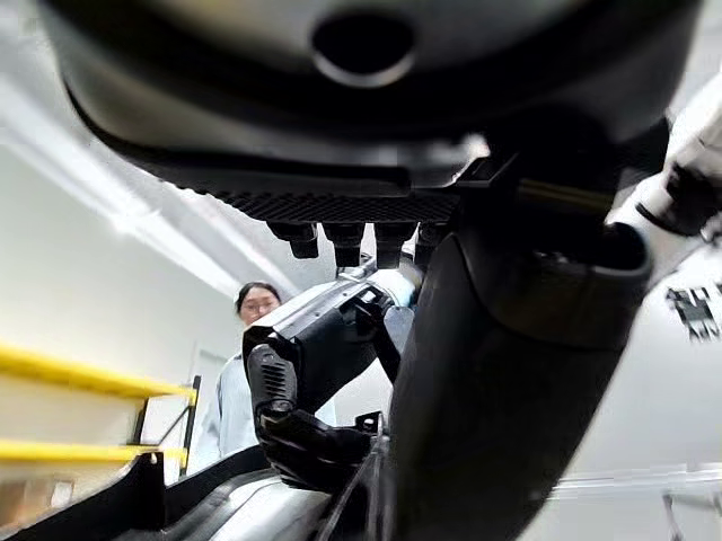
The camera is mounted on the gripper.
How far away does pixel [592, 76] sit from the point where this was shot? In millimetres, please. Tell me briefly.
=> Estimated at 46 millimetres.
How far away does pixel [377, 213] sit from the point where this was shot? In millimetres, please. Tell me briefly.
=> Estimated at 82 millimetres.
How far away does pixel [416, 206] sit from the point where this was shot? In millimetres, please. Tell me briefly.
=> Estimated at 75 millimetres.
